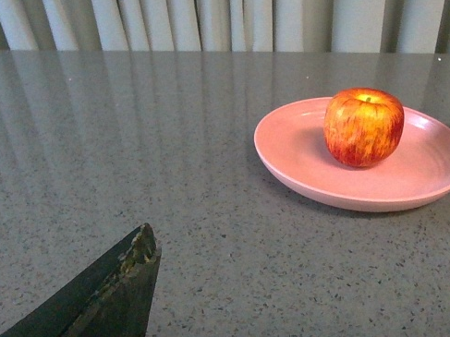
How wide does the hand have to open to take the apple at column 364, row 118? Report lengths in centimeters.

I'd say 7 cm.

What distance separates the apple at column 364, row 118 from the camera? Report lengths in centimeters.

That's 30 cm.

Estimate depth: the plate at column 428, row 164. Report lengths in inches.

The camera is 13 in from the plate at column 428, row 164.

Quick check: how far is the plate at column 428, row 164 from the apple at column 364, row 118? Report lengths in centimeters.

The distance is about 9 cm.

